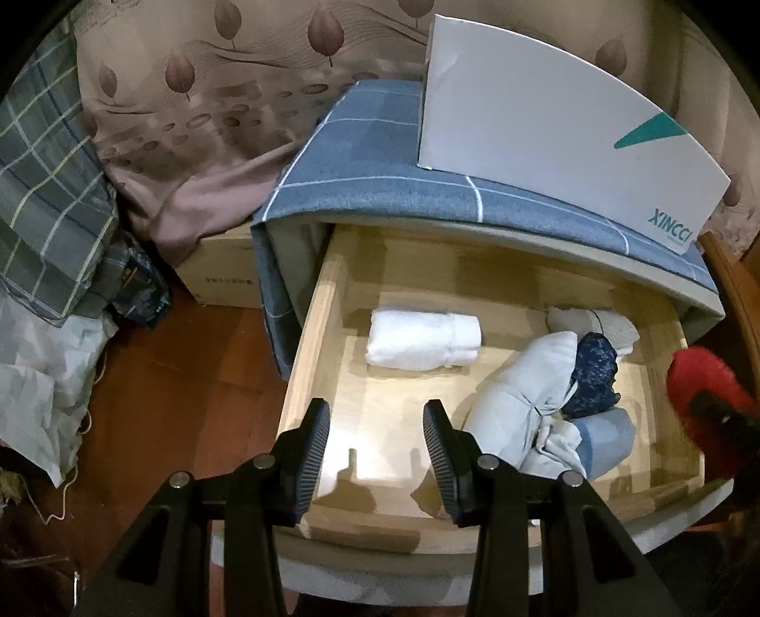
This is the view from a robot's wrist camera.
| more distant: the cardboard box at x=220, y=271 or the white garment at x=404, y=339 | cardboard box |
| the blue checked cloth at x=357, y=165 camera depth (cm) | 18.0 |
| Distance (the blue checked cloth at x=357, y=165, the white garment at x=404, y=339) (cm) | 13.3 |
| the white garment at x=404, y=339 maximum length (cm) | 8.8 |
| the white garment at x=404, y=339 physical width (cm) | 4.7 |
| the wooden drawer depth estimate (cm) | 20.4 |
